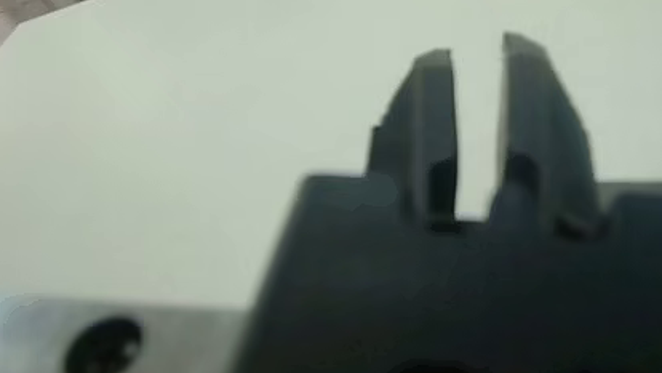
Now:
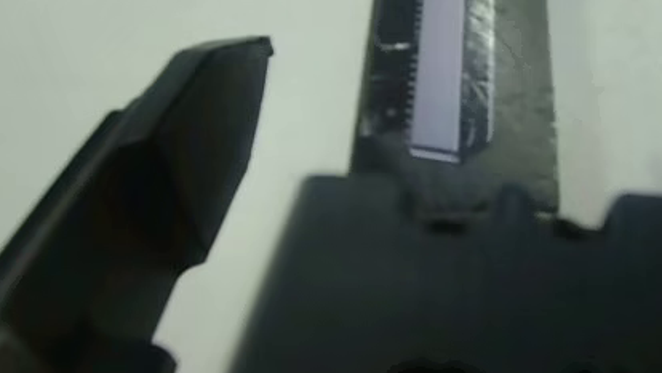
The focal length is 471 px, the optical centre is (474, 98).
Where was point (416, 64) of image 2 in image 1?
hidden
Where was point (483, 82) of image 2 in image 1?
out of view
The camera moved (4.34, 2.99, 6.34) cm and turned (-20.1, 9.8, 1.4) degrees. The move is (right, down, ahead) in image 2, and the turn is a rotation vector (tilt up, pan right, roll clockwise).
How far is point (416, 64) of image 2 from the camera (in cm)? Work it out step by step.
In image 1: hidden, so can't triangulate
Depth by eye ≈ 12.9 cm
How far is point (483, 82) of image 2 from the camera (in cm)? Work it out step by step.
In image 1: out of view, so can't triangulate
Depth by eye ≈ 12.5 cm
